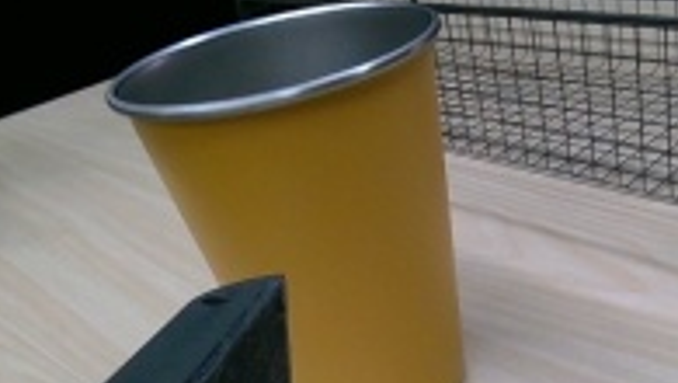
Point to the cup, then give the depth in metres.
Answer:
(304, 214), 0.179 metres

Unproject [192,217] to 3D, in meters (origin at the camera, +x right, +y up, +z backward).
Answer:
(-0.035, -0.007, -0.194)

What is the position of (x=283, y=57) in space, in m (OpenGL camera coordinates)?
(-0.016, 0.040, -0.243)

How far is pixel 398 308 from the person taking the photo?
19.9 centimetres

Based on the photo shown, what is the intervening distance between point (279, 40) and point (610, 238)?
148 mm

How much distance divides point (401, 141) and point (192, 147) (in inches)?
1.83

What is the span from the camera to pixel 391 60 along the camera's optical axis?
0.172m

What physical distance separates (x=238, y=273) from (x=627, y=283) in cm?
14.3

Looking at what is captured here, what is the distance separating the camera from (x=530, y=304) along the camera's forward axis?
0.264 meters

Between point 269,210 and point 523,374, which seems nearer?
point 269,210

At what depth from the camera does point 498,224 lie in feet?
1.058

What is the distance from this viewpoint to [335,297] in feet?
0.630

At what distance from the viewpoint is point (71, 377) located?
0.301 m

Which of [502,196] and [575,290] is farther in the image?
[502,196]

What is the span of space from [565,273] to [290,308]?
126mm

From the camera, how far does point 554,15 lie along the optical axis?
1.006ft

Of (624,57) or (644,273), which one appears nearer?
(644,273)

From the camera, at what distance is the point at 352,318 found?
19.6 centimetres
